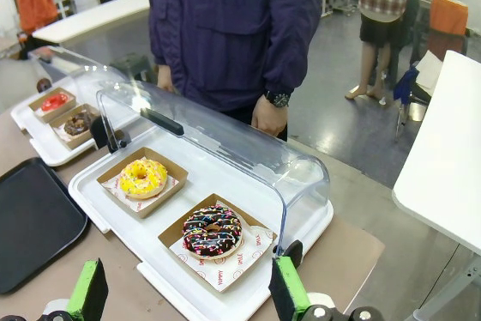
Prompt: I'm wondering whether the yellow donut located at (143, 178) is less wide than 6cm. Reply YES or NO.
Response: NO.

